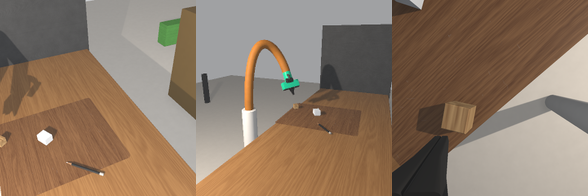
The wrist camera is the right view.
The distance between the lens and the block seen at <458, 116> is 16.6 centimeters.
The nearer to the camera, of the spot at <579, 27> and the spot at <478, 140>, is the spot at <579, 27>.
The block seen at <458, 116> and the spot at <525, 9> sit about 14.2 centimeters from each other.
The range from the camera to the spot at <552, 184> is 96.0 centimeters.
The camera's distance to the spot at <525, 9> comes out to 17.4 centimeters.
